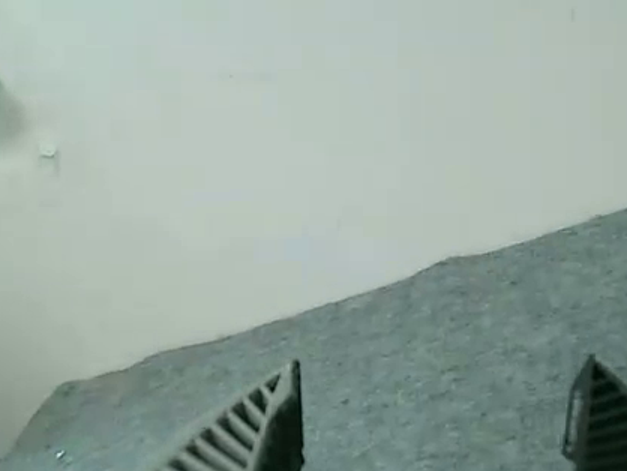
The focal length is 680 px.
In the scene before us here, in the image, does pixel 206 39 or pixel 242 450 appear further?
pixel 206 39

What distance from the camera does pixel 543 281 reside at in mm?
413

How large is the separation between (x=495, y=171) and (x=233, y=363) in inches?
9.41

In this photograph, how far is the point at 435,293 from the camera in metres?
0.461

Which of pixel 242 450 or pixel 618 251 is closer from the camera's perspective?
pixel 242 450

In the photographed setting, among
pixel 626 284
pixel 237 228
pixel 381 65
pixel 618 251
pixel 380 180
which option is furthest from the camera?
pixel 237 228

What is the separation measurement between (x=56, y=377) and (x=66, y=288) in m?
0.099

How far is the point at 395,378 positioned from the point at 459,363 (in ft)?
0.134

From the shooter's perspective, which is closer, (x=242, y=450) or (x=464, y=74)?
(x=242, y=450)

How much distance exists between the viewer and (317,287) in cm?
52.2

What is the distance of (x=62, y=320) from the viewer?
58.6 cm

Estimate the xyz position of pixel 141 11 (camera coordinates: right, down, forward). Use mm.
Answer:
(-110, -144, 455)

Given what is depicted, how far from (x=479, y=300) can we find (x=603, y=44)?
173mm

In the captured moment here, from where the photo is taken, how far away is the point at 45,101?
19.55 inches

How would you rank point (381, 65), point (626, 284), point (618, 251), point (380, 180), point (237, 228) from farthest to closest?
point (237, 228) → point (380, 180) → point (381, 65) → point (618, 251) → point (626, 284)

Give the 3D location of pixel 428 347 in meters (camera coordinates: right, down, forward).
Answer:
(0.070, 0.069, 0.409)

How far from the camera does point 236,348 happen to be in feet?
1.750

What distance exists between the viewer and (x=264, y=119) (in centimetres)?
46.9

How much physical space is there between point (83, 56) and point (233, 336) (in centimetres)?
23.5

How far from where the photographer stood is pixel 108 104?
48.8cm

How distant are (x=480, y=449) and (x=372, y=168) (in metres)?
0.219

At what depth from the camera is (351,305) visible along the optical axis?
507 mm

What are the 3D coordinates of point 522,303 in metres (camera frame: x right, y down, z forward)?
(0.127, 0.041, 0.401)
